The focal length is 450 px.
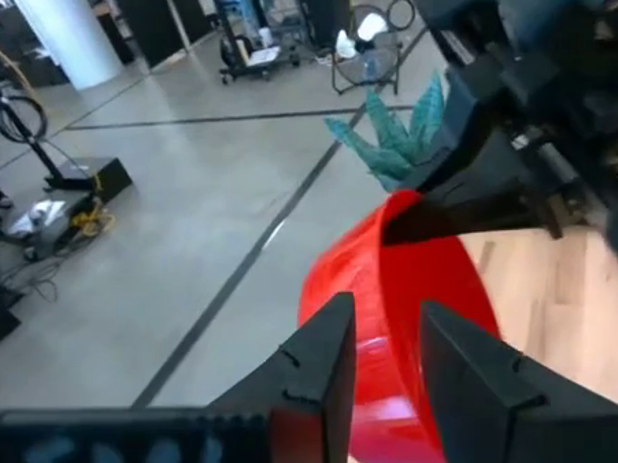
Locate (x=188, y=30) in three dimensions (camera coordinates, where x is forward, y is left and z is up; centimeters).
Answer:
(508.0, 132.9, 222.9)

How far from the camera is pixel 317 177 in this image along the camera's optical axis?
275.5cm

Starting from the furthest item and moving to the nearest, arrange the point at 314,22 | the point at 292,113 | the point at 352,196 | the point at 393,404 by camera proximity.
the point at 314,22 > the point at 292,113 > the point at 352,196 > the point at 393,404

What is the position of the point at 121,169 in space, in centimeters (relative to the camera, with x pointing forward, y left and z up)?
(335.7, 135.9, 45.2)

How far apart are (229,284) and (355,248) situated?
2.064 meters

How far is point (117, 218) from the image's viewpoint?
121.42 inches

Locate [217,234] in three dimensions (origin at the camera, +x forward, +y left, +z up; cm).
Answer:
(257.4, 51.5, -2.1)

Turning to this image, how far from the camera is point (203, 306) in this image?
2115 millimetres

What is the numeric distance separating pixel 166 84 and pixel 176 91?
1.126 ft

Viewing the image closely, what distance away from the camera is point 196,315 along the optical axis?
2.079 meters

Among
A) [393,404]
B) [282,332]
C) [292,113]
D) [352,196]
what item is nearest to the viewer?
[393,404]

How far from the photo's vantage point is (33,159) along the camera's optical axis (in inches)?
160.44

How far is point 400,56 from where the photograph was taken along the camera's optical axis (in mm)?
3695

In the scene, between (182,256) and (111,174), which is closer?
(182,256)

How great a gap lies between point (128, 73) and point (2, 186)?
7.628 feet

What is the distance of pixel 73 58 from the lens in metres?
4.857

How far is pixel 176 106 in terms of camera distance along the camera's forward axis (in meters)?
4.595

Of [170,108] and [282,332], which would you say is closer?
[282,332]

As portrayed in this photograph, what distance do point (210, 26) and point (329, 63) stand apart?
1.743m

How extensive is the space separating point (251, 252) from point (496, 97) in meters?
2.197

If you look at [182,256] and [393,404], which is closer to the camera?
[393,404]

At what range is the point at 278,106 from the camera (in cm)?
389.1

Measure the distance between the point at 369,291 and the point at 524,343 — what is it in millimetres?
421
